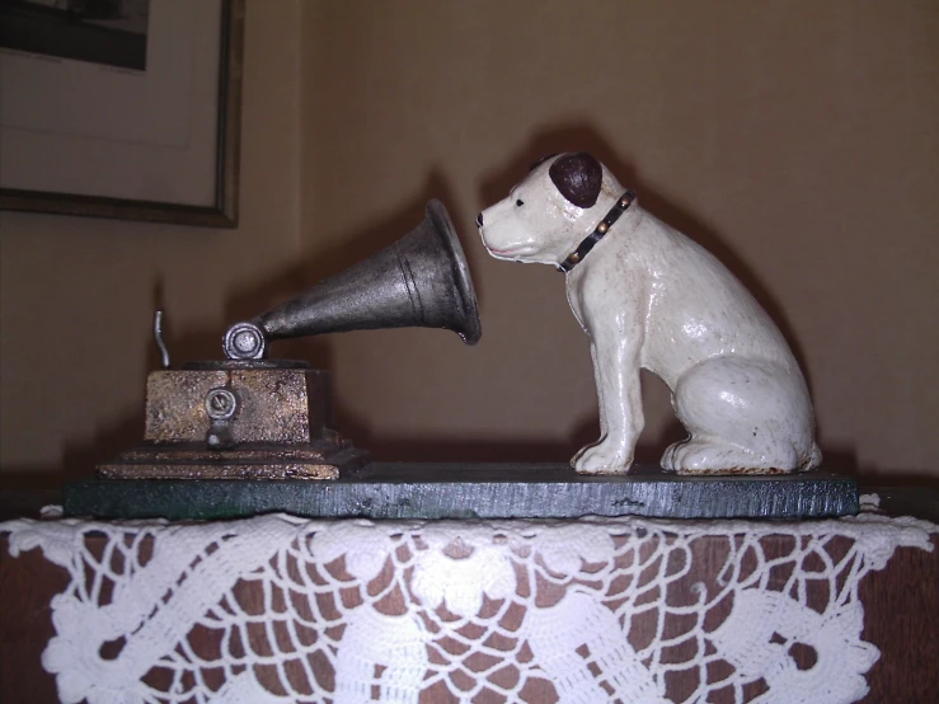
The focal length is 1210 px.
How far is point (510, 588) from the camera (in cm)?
30.6
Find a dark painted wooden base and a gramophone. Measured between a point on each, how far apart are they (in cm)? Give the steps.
Dark painted wooden base: pixel (470, 494), depth ≈ 32.5 cm
Gramophone: pixel (289, 392), depth ≈ 34.5 cm
Offset in the image plane ≈ 5.9 cm
Depth offset = 34.5 − 32.5 = 2.0 cm
Total distance = √(offset in the image plane² + depth offset²) = √(5.9² + 2.0²) = 6.2 cm
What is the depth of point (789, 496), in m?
0.321
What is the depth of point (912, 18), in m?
0.397
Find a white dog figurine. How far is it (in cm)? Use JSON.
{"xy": [657, 324], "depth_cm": 33.9}
